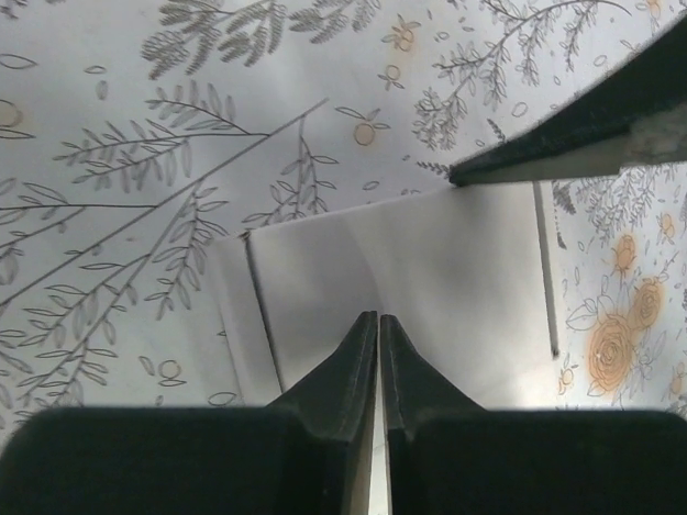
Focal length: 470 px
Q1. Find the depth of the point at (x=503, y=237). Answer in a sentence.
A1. That's 176 mm.

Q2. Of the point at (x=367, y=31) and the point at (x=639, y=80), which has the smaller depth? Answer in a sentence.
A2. The point at (x=639, y=80) is nearer.

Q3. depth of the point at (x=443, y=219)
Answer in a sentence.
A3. The camera is 164 mm from the point at (x=443, y=219).

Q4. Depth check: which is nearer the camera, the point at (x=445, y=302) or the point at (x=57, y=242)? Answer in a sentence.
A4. It looks like the point at (x=57, y=242) is nearer.

